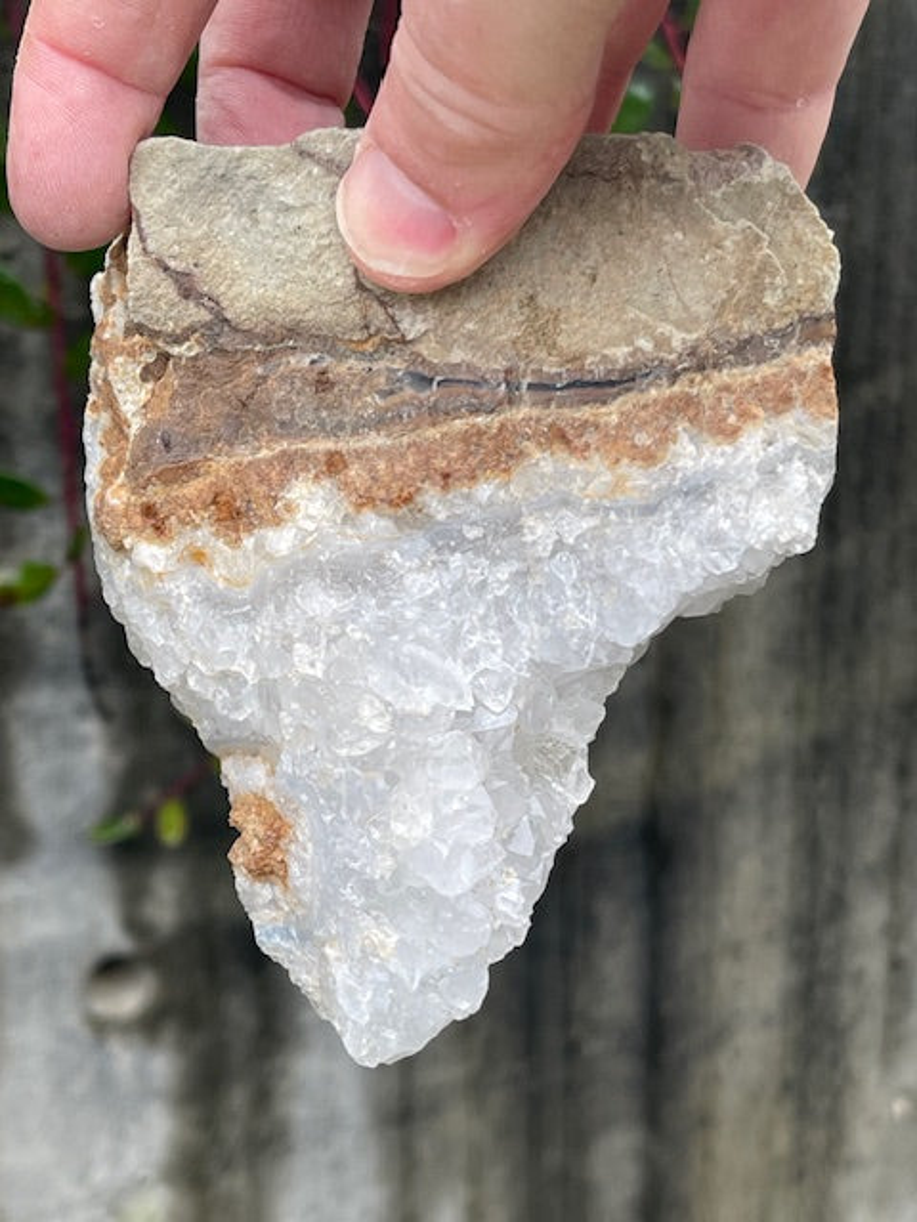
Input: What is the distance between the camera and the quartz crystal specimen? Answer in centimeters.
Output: 25.1
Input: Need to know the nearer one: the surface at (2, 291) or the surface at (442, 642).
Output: surface at (442, 642)
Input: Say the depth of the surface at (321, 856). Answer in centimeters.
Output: 25.7
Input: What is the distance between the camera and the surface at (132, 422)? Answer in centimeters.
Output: 25.1
